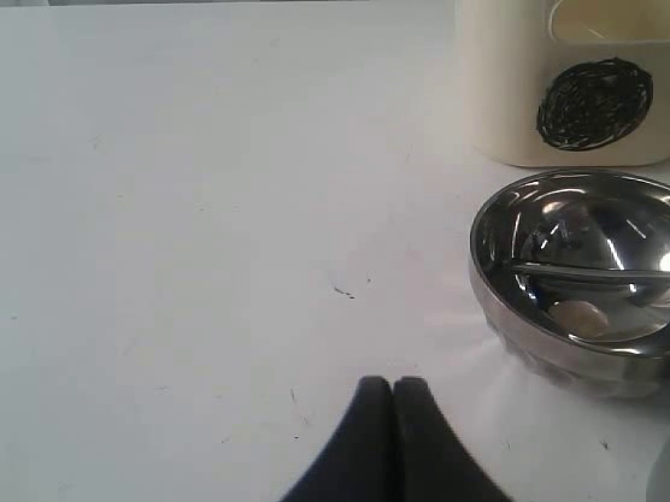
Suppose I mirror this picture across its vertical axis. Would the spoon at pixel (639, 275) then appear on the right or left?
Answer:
left
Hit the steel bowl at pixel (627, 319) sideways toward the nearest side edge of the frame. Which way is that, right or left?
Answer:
right
